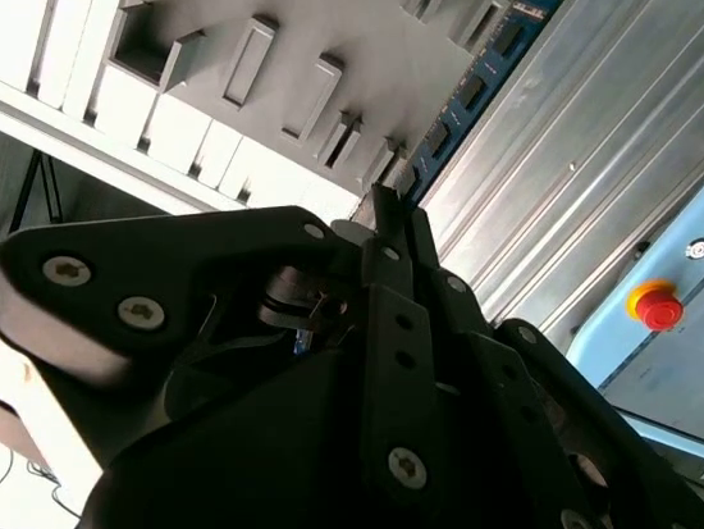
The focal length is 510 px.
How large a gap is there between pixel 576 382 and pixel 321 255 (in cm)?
6.4

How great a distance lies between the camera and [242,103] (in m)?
0.333

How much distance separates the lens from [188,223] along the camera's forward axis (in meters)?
0.099

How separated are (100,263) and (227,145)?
0.302m

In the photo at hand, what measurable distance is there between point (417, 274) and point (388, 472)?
75mm

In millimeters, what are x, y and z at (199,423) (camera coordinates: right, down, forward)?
(-20, 21, 67)

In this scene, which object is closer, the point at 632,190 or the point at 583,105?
the point at 583,105

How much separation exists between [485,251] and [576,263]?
2.94 inches

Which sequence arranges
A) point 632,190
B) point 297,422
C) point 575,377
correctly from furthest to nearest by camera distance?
point 632,190
point 575,377
point 297,422

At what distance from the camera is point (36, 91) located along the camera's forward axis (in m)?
0.351

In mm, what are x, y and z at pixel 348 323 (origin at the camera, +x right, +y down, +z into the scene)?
(-1, 12, 105)

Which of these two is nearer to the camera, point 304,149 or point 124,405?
point 124,405

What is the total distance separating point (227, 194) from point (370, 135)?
119mm

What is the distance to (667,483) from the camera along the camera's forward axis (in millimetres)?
93

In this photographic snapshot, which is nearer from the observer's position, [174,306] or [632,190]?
[174,306]

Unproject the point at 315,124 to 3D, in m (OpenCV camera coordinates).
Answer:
(-0.025, -0.096, 0.347)

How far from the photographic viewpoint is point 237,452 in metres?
0.065

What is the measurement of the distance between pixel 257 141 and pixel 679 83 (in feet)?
0.948

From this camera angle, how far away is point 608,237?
0.393 m

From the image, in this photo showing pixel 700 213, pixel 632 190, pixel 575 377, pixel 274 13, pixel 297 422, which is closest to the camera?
pixel 297 422

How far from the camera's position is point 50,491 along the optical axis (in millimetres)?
1768

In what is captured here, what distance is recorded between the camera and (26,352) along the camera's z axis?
74 mm

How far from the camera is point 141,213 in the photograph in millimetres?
1290
